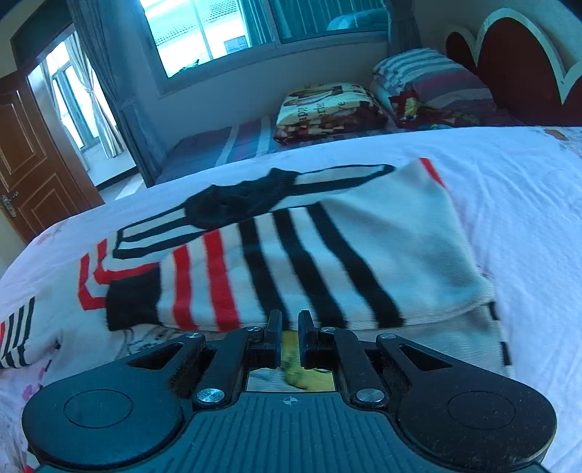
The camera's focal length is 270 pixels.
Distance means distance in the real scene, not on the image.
The spot at x=293, y=49 to the spot at x=174, y=50, how far? A rough figure will do. Reply in plain English.
Between the spot at x=293, y=49 and the spot at x=174, y=50, the distance is 0.9 m.

What's the z-distance of the spot at x=210, y=69 from the camera? A rough figure will do. Reply in plain English.
The depth of the spot at x=210, y=69 is 1.5 m.

distance camera the spot at x=376, y=48
A rough figure will do. Reply in plain English.
The distance between the lens and the spot at x=376, y=48 is 1.4 m.

How far does the spot at x=174, y=50 lie from the point of view of this shot? A rough figure will do. Reply in plain English.
From the viewpoint of this photo, the spot at x=174, y=50 is 1.5 m away.

Which is closer to the camera if you compare the spot at x=135, y=185 and the spot at x=363, y=242? Reply in plain English.
Of the spot at x=135, y=185 and the spot at x=363, y=242, the shallower in depth is the spot at x=363, y=242.

What's the distance to the spot at x=293, y=49 from the camera position? A rough figure will do. Reply in plain English.
Relative to the camera, the spot at x=293, y=49 sits at a depth of 1.4 m.

